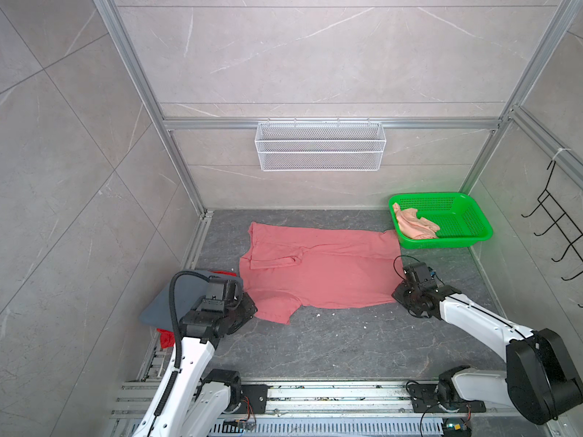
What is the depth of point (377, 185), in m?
1.156
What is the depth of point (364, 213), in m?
1.219
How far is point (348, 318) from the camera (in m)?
0.907
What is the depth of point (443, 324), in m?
0.887
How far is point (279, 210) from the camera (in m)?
1.230
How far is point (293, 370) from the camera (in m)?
0.802
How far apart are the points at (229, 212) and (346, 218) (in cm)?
53.7
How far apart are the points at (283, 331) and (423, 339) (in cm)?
45.7
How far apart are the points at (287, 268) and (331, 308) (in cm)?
23.5
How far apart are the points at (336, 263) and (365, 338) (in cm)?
30.0
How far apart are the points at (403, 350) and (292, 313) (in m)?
0.376
